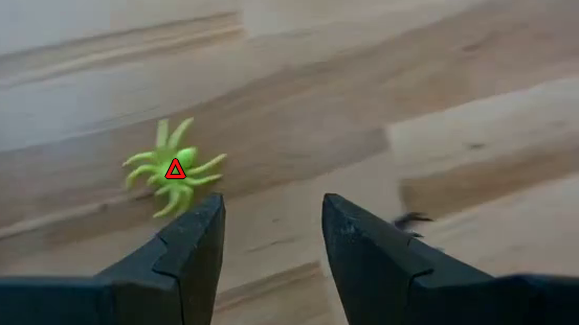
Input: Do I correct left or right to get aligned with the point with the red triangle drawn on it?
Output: left
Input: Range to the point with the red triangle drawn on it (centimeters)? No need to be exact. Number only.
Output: 12
